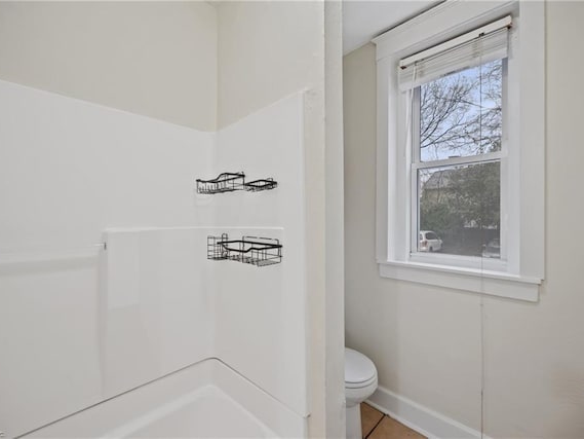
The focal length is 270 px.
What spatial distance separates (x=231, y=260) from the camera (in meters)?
1.27

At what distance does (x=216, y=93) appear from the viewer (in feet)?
4.78

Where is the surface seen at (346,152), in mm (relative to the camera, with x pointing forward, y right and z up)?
(1983, 411, 502)

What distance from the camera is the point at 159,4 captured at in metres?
1.25

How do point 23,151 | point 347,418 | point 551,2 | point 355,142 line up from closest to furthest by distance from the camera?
1. point 23,151
2. point 551,2
3. point 347,418
4. point 355,142

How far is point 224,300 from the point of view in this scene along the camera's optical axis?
1339mm

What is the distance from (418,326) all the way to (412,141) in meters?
1.15

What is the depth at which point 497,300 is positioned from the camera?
1.32 m

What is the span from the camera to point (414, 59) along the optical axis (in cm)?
161

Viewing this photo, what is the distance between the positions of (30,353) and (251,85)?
1.32m

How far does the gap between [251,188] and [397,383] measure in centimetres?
154

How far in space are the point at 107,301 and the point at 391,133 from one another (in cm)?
178

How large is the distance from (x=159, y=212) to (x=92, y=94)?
1.72 feet

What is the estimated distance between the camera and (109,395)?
108 cm

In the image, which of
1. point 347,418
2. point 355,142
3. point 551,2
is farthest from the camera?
point 355,142

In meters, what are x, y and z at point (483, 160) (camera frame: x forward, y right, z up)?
(1.37, 1.00, 0.31)

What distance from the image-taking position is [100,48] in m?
1.09

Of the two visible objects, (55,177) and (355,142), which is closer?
(55,177)

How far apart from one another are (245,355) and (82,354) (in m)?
0.62

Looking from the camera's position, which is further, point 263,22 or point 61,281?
point 263,22

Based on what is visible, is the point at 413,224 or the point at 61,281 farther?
the point at 413,224

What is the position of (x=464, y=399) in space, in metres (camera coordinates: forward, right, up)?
(1.41, 0.93, -0.96)

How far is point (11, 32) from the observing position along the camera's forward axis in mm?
915
